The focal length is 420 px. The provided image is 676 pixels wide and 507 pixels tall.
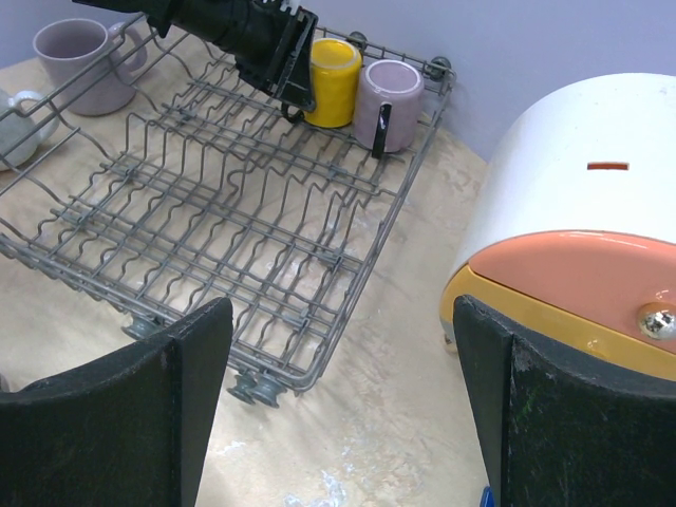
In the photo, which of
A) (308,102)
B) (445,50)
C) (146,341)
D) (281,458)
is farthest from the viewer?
(445,50)

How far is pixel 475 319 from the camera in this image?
123 mm

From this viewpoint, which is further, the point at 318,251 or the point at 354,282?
the point at 318,251

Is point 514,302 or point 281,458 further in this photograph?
point 281,458

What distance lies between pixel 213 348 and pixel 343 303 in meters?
0.33

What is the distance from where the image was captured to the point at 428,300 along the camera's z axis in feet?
1.54

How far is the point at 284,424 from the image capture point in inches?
15.57

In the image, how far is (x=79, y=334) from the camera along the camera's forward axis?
16.84 inches

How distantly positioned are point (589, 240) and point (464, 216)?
1.007ft

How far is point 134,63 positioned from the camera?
0.59m

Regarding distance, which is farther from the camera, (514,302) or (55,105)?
(55,105)

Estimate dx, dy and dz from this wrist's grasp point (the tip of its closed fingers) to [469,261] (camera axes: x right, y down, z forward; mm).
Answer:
(88, -14, 141)

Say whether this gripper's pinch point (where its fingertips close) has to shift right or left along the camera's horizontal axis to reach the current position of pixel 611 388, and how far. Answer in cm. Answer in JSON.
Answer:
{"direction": "right", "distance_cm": 4.4}

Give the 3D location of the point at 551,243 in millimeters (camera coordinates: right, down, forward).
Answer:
(122, -9, 243)

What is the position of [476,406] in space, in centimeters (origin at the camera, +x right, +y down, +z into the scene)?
(4.0, 4.4, 12.4)

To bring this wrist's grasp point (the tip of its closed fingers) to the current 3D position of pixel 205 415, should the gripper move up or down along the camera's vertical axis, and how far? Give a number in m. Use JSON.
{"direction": "down", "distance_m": 0.030}

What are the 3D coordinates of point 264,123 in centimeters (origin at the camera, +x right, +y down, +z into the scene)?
(-11.5, -19.4, 58.9)

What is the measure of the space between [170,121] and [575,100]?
0.51 metres

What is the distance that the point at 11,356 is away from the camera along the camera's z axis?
0.41 meters

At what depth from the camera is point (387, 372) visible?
426 millimetres

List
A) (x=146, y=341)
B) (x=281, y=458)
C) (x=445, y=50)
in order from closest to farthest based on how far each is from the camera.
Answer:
(x=146, y=341)
(x=281, y=458)
(x=445, y=50)

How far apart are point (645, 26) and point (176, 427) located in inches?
18.76

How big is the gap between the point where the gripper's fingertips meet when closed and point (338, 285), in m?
0.32

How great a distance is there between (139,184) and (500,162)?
1.409 ft

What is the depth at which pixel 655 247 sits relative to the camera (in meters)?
0.22

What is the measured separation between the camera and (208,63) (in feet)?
2.13

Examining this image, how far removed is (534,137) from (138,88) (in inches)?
21.86
